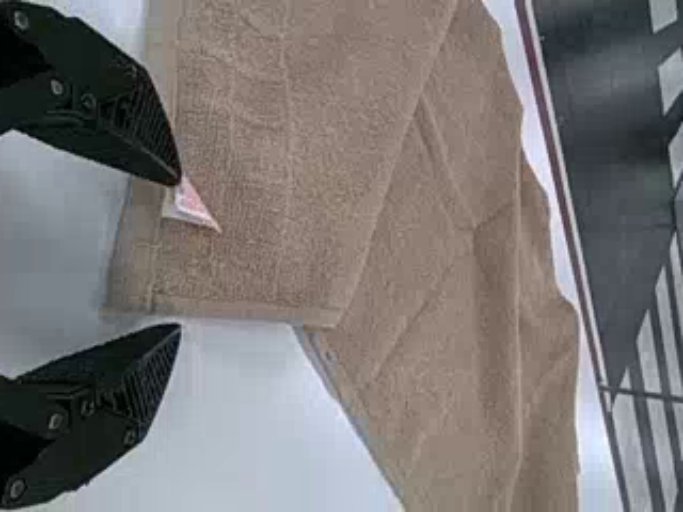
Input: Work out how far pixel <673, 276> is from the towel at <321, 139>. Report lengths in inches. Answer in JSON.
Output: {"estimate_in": 246.1}
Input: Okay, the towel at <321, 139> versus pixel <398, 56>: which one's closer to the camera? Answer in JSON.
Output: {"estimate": "towel at <321, 139>"}
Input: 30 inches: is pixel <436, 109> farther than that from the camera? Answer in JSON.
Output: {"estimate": false}
